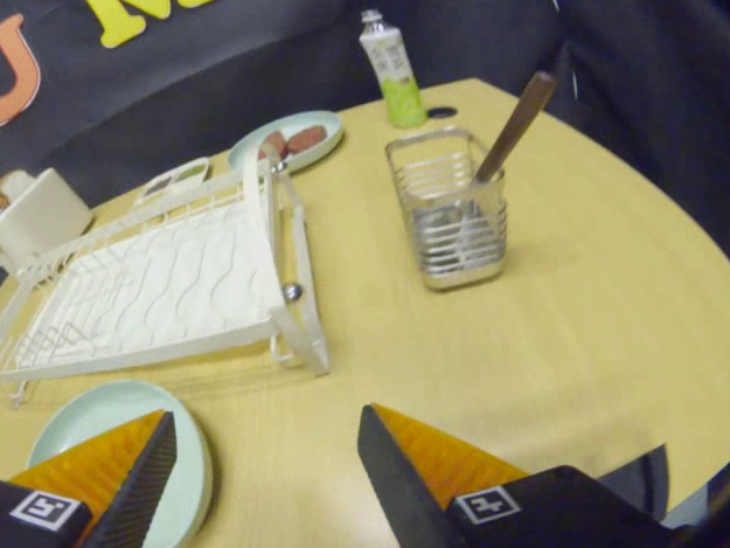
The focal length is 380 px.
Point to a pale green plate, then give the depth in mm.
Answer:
[91,416], 257 mm

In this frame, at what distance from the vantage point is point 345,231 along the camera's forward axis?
399mm

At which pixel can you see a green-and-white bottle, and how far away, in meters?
(391, 68), 0.437 meters

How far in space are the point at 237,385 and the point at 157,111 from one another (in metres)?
0.723

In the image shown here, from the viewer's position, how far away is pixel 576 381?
8.73 inches

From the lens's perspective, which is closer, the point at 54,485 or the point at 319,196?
the point at 54,485

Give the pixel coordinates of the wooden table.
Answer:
(560, 330)

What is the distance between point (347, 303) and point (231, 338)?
0.125 m

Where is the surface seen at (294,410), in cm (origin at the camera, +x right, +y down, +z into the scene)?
(-4.7, 11.7, 26.2)

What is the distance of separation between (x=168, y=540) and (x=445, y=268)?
31.5 centimetres

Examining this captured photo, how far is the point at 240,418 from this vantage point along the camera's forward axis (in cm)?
26.3

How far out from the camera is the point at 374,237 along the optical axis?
1.244 feet

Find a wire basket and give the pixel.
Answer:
(450, 213)

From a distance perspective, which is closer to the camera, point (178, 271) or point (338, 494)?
point (338, 494)

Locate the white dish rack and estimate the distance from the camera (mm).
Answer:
(162, 290), 388 mm

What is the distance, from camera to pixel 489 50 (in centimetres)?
68.4

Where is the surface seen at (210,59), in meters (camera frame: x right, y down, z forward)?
(-0.286, -0.518, 0.611)

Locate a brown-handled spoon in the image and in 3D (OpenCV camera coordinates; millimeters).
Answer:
(516, 124), at (96, -97, 193)

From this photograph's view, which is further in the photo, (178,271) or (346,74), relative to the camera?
(346,74)

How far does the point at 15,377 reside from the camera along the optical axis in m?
0.228

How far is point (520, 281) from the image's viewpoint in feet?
0.970

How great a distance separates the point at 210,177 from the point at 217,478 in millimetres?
585

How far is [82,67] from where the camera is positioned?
0.521 metres
